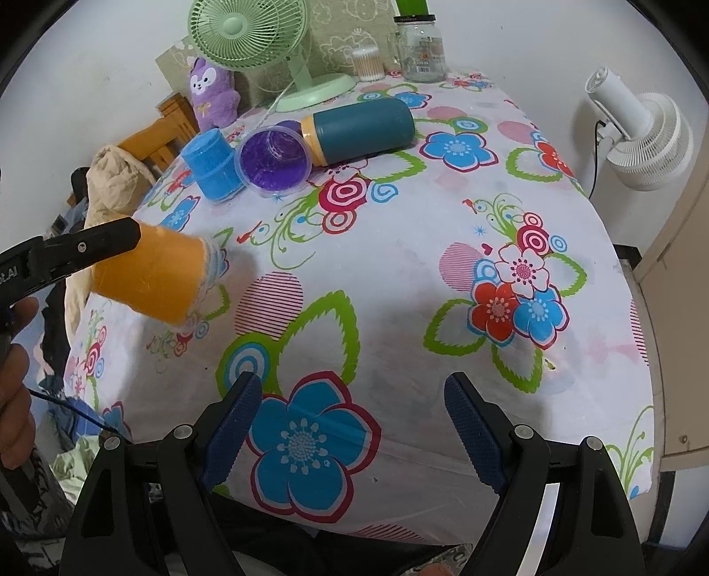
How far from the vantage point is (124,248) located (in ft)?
0.35

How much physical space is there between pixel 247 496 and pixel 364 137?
12.05 inches

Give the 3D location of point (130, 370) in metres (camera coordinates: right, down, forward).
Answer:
(-0.227, 0.068, 0.205)

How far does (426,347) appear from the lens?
0.15 metres

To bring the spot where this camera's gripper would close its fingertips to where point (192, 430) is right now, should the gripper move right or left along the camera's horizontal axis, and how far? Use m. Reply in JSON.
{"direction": "left", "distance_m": 0.051}

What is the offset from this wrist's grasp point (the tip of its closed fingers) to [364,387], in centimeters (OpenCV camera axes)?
(0.6, 1.1, 2.0)

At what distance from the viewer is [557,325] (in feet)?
0.44

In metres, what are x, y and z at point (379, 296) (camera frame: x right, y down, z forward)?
(0.018, -0.005, 0.175)

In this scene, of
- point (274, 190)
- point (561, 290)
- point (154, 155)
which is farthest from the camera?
point (154, 155)

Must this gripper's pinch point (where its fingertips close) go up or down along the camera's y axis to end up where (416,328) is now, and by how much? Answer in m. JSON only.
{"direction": "up", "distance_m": 0.021}

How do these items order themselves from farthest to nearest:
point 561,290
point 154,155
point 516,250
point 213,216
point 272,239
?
point 154,155 → point 213,216 → point 272,239 → point 516,250 → point 561,290

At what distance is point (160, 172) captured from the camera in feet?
2.30

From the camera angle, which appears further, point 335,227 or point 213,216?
point 213,216

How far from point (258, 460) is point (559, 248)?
25.1 cm

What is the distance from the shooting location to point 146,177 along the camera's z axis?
644 millimetres

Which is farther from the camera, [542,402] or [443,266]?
[443,266]

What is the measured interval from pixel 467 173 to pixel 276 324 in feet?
0.68

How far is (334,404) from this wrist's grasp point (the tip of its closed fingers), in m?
0.03

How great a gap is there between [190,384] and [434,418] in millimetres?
176

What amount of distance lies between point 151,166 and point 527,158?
1.03 metres

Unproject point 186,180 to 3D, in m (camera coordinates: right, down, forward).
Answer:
(-0.291, -0.216, 0.380)

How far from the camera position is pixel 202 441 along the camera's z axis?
0.212 ft

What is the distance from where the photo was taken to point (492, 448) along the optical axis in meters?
0.07

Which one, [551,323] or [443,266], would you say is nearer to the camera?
[551,323]

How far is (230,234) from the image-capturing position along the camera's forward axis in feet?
0.82

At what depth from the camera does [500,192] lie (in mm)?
193

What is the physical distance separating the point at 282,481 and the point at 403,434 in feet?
0.25
